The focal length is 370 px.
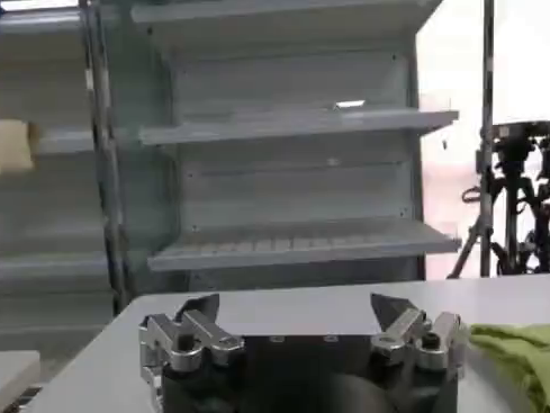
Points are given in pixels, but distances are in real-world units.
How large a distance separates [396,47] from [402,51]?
2.6 centimetres

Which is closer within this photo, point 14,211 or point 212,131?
point 212,131

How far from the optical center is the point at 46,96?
1.406 meters

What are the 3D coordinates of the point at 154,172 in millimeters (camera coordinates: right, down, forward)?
(-394, -110, 1214)

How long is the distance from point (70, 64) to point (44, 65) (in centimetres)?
10.0

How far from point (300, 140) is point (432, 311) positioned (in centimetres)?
98.8

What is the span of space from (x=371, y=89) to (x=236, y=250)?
0.799m

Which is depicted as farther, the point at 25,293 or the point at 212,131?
the point at 25,293

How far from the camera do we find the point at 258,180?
1.392 metres

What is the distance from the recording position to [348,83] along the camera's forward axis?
1395mm

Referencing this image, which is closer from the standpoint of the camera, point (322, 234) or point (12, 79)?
point (322, 234)

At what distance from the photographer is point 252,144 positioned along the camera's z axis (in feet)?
4.524

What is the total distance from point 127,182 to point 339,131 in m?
0.593

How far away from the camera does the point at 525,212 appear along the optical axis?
1217 millimetres

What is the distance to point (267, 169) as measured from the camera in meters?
1.388

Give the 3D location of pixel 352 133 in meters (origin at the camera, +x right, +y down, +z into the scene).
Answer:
(0.286, -0.270, 1.373)

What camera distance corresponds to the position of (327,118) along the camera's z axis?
1.027 metres

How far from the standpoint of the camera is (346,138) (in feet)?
4.519

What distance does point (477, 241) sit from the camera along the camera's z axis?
4.418 ft

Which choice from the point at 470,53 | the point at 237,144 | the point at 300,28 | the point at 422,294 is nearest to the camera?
the point at 422,294

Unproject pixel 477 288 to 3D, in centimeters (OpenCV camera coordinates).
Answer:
(29.7, 12.0, 54.0)

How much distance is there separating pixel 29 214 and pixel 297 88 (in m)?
1.142

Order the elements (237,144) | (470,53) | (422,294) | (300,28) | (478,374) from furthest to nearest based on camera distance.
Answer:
1. (470,53)
2. (237,144)
3. (300,28)
4. (422,294)
5. (478,374)
